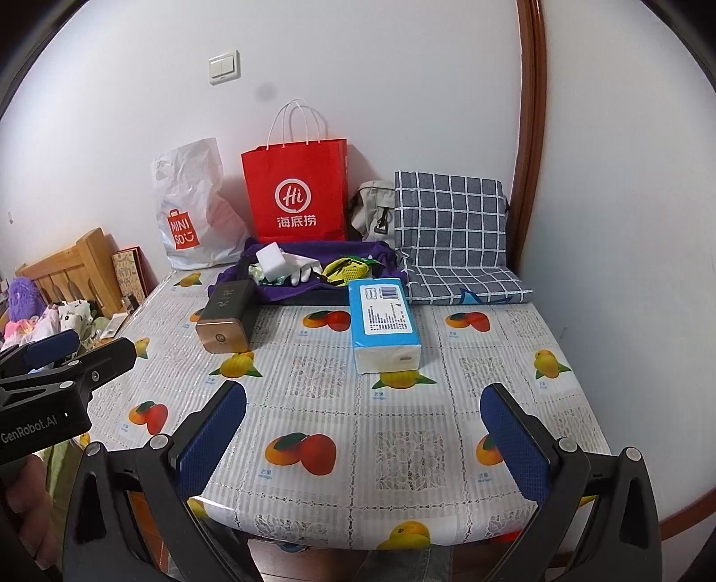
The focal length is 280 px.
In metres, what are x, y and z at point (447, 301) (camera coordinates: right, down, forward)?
(0.154, -0.005, 0.494)

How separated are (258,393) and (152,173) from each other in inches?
22.83

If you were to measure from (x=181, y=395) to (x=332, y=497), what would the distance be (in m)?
0.267

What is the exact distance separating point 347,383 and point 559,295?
56.2 centimetres

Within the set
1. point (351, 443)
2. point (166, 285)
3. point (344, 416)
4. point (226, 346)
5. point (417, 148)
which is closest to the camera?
point (351, 443)

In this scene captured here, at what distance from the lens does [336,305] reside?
506 mm

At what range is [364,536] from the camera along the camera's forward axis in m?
0.203

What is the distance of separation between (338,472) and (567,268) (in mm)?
638

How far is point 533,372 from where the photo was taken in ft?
1.192

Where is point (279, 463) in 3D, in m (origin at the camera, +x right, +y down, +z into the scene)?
(-0.097, 0.182, 0.268)

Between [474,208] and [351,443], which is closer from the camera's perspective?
[351,443]

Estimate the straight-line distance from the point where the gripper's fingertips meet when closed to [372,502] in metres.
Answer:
0.199

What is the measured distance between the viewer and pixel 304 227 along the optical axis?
641 millimetres

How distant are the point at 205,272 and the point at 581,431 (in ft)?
2.712

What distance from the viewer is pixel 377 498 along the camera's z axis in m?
0.238

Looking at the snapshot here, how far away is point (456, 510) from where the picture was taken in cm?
21.9

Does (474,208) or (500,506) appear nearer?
(500,506)

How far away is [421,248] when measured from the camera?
581mm

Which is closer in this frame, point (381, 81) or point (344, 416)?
point (344, 416)

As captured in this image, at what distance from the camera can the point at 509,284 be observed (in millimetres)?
516

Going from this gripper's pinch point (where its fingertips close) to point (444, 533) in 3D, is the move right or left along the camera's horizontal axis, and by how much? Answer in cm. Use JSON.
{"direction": "right", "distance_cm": 8.0}

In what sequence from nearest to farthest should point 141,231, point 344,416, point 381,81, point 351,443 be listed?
point 351,443
point 344,416
point 381,81
point 141,231

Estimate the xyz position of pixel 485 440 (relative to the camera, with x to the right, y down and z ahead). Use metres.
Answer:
(0.148, 0.166, 0.285)

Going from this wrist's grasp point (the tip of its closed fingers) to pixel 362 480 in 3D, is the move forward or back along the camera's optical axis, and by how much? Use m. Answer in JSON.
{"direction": "forward", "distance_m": 0.126}

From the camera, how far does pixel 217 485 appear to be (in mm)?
232

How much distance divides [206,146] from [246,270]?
30.5cm

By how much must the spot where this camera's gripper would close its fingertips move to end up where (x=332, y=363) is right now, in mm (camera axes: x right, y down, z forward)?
(-48, 50, 268)
